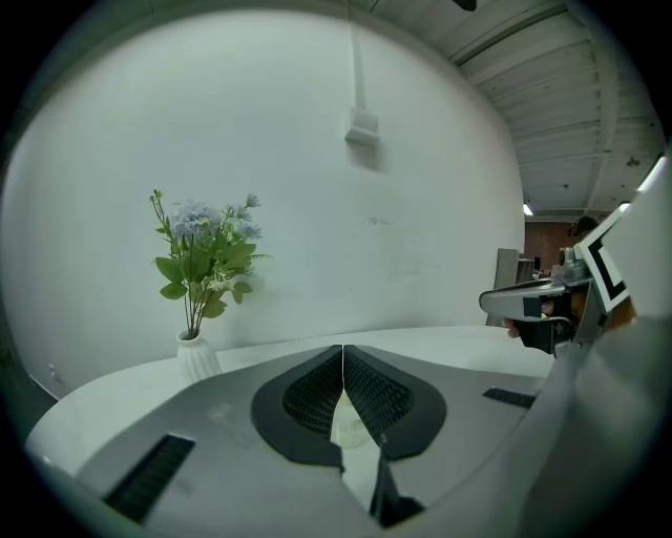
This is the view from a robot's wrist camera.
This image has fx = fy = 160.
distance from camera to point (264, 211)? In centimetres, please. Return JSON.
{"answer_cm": 32}
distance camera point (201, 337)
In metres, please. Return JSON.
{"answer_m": 0.17}
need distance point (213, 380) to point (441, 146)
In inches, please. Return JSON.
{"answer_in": 32}
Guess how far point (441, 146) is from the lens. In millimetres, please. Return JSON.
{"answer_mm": 463}
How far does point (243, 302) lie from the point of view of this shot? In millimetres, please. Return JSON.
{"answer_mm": 326}
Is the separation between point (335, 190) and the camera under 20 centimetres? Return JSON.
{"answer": false}
